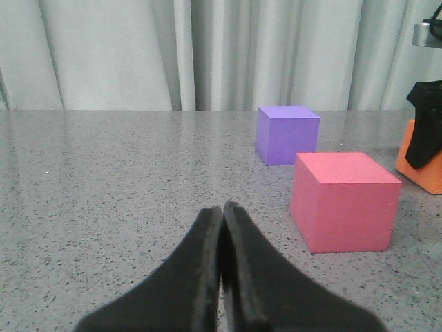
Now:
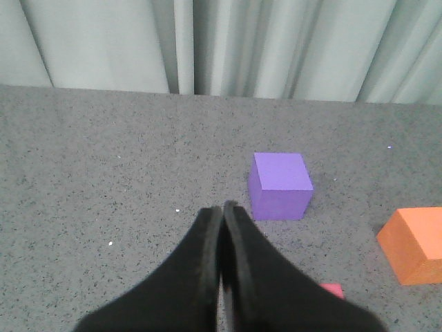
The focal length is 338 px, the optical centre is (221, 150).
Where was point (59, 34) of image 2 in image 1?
[75, 58]
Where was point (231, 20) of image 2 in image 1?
[225, 36]
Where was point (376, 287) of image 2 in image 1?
[407, 196]
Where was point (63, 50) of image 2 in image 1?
[77, 73]
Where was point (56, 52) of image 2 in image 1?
[70, 76]
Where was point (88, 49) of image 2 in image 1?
[99, 70]
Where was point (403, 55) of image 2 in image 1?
[379, 60]
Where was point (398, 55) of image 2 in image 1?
[374, 60]
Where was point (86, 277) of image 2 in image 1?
[92, 200]
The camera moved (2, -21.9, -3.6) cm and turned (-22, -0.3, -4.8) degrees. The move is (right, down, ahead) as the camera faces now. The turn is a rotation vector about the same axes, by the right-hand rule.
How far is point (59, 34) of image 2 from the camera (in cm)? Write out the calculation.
In image 1: (75, 58)
Lens distortion: small
Corrected for the turn = (75, 58) rotated by (22, 0.3, 4.8) degrees = (61, -122)
Parallax in y = -122 − 34 = -156 px
Pixels from centre = -122 − 150 = -272 px
Depth = (focal length × move down − pixels from centre × move ahead) / parallax = (338 × (-21.9) − (-272) × (-3.6)) / (-156) = (-7402.2 − 979.2) / (-156) = -8381.4 / (-156) = 53.7 cm
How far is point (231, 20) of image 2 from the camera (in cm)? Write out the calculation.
In image 1: (225, 36)
Lens distortion: small
Corrected for the turn = (225, 36) rotated by (22, 0.3, 4.8) degrees = (246, -139)
Parallax in y = -139 − 20 = -159 px
Pixels from centre = -139 − 150 = -289 px
Depth = (focal length × move down − pixels from centre × move ahead) / parallax = (338 × (-21.9) − (-289) × (-3.6)) / (-159) = (-7402.2 − 1040.4) / (-159) = -8442.6 / (-159) = 53.1 cm
